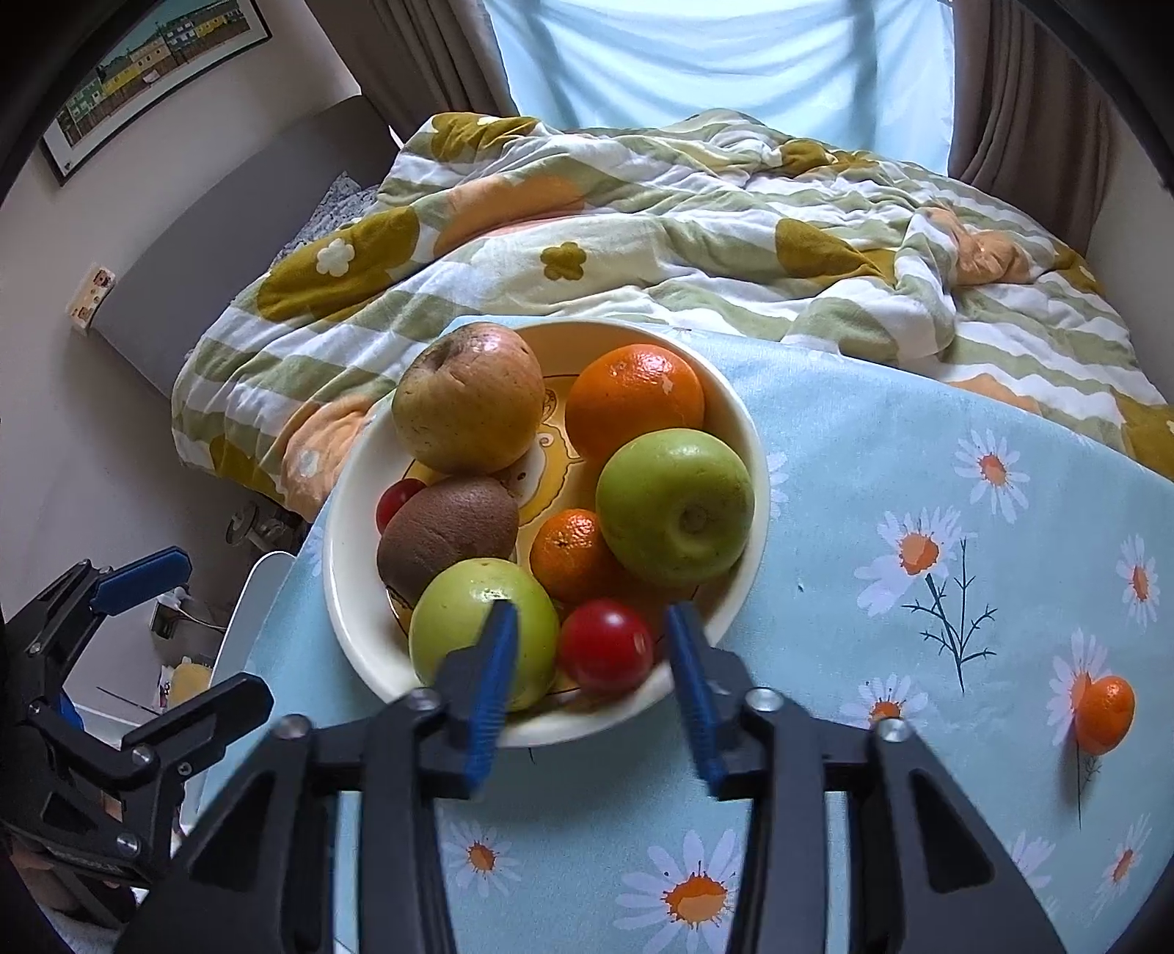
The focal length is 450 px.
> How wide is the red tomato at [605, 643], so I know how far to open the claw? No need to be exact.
3 centimeters
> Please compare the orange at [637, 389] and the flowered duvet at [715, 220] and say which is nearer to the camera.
the orange
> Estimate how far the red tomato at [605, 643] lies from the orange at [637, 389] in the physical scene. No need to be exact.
9 centimeters
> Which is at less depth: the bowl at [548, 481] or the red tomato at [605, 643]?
the red tomato
